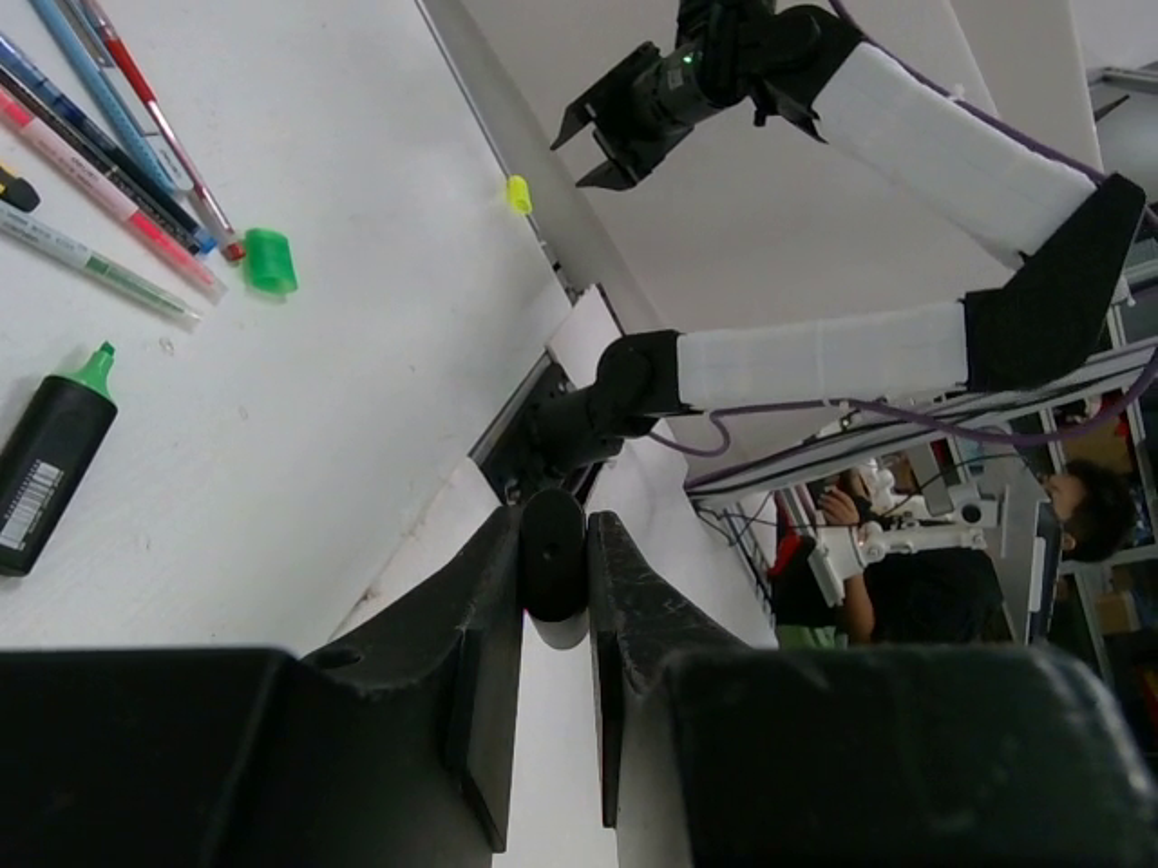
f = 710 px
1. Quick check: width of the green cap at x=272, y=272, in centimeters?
2.4 cm.
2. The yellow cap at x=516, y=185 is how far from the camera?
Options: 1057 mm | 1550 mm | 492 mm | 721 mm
721 mm
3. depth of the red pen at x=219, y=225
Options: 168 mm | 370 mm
370 mm
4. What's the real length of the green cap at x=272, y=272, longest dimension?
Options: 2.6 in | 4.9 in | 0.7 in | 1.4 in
1.4 in
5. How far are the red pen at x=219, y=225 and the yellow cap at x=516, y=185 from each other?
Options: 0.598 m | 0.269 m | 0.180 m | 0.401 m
0.401 m
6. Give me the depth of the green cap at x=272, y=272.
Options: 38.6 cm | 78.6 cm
38.6 cm
